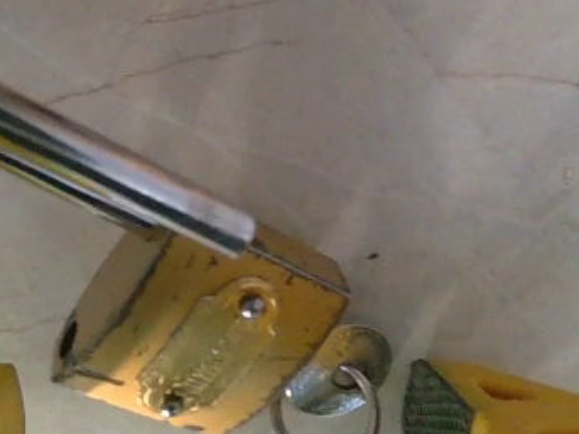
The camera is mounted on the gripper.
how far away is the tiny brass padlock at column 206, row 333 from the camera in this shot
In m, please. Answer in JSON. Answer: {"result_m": 0.081}
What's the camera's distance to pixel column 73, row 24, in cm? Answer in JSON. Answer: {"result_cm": 8.8}
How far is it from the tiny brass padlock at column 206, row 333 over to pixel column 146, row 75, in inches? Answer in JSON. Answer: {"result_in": 1.4}
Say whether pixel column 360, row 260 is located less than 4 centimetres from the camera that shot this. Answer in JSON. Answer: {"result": false}
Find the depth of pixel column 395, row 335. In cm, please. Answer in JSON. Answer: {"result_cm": 9.8}
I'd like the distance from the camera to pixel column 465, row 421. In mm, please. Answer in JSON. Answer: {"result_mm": 81}
